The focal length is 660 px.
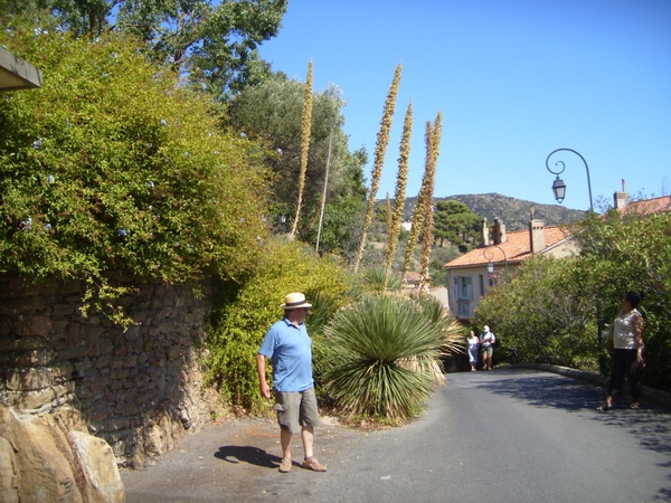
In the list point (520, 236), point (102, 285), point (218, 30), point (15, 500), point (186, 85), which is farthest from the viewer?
point (520, 236)

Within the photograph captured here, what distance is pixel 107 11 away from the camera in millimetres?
17188

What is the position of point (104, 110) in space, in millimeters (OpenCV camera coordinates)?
(-2033, -1245, 5773)

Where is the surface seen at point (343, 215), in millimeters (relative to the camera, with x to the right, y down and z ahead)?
(309, -1339, 24156)

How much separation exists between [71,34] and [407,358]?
634 cm

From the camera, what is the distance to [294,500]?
565 cm

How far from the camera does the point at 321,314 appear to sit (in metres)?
10.2

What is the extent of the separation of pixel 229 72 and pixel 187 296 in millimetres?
12536

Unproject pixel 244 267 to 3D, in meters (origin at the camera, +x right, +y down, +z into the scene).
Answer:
(-1.11, 0.20, 8.02)

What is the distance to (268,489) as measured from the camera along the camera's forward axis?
233 inches

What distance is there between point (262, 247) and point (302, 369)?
2155 millimetres

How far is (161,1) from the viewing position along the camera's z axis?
17.6 meters

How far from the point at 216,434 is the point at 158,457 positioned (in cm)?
125

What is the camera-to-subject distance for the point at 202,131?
6.66 metres

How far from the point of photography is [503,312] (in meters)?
22.8

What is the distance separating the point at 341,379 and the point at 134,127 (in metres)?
5.03

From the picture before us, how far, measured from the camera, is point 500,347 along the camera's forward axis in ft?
84.9

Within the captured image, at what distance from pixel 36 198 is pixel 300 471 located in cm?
358

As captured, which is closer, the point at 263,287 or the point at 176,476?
the point at 176,476

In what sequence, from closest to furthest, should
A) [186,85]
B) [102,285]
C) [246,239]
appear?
[102,285], [246,239], [186,85]

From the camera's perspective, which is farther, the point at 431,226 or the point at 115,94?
the point at 431,226

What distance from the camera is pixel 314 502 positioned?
5.60m

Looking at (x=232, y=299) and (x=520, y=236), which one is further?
(x=520, y=236)
